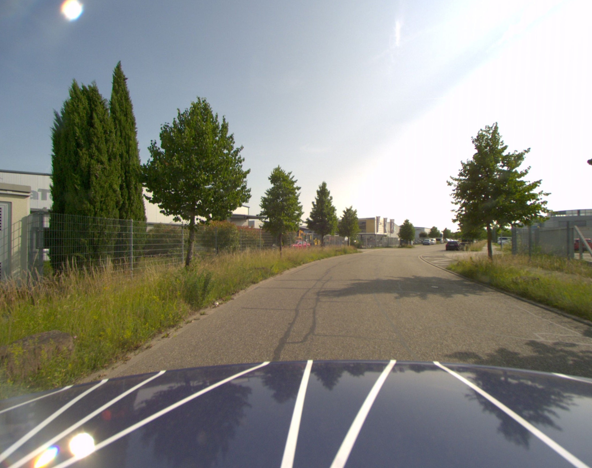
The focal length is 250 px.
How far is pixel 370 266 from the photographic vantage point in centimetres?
1386

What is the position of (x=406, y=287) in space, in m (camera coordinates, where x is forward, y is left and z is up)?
(7.93, -3.71, -1.77)

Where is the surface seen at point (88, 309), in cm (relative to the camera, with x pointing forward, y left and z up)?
(375, 300, -109)

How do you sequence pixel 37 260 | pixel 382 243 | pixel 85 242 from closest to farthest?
1. pixel 37 260
2. pixel 85 242
3. pixel 382 243

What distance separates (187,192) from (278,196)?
295 inches

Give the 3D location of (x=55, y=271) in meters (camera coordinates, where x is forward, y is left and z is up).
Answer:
(8.30, 7.60, -1.19)

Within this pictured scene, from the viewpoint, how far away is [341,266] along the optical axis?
14085 mm

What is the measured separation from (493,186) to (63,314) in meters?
12.8

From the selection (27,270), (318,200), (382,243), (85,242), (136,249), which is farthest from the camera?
(382,243)

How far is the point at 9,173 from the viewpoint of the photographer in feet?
83.4

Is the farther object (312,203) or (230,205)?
(312,203)

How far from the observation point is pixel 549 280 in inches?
253

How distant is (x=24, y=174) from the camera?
26.1 metres

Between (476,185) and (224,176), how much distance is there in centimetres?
867

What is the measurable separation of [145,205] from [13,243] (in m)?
3.31

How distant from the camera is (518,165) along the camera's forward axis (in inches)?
337

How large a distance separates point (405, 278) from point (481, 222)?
3.46 metres

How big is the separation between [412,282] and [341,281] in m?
2.60

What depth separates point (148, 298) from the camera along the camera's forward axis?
203 inches

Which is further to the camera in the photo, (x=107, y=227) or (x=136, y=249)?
(x=136, y=249)

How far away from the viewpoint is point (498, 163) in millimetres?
8712

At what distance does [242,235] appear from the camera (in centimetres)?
1732

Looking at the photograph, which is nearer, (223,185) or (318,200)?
(223,185)
